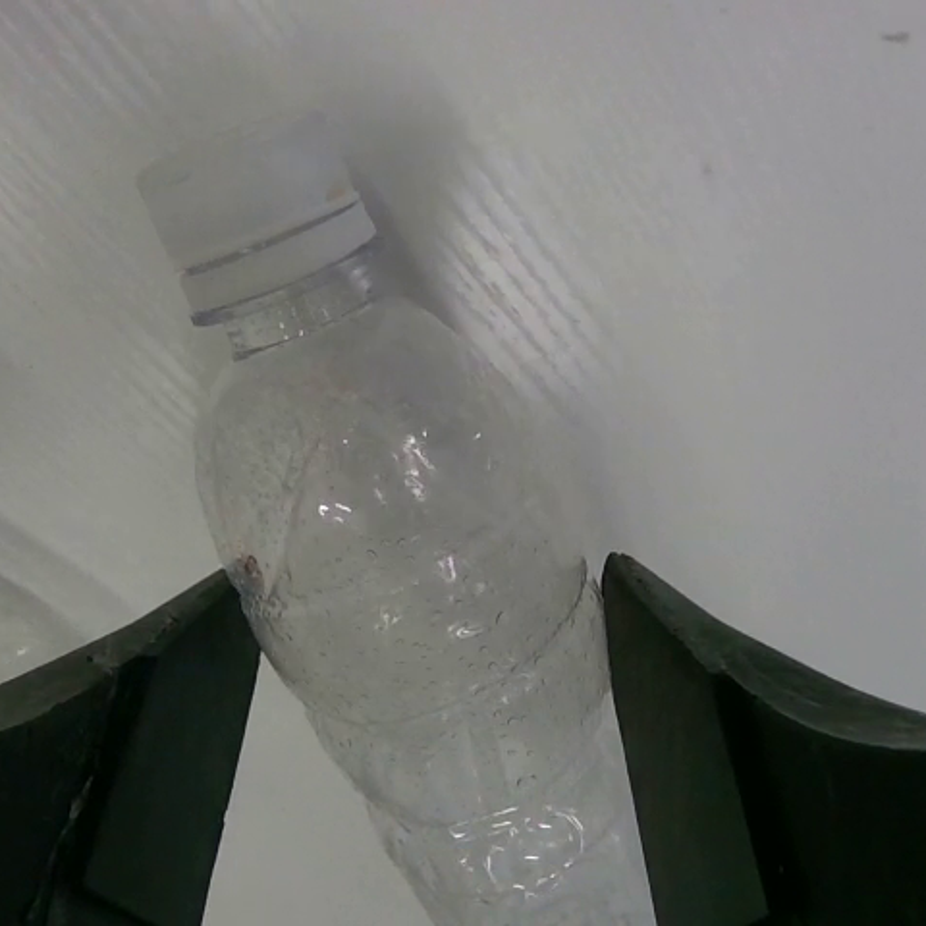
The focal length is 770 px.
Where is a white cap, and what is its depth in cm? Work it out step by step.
Position in the image: (253, 207)
Opposite edges: (166, 250), (344, 167)
Span in the image = sqrt((344 - 166)^2 + (250 - 167)^2) = 196 px
Real span: about 4.2 cm
Distance = focal length * real span / span in the image = 770 * 4.2 / 196 = 16.5 cm
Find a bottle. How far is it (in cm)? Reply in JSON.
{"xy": [400, 550], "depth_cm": 14.1}
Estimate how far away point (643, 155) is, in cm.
17.3
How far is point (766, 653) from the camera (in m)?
0.09
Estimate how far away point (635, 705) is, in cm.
11.4
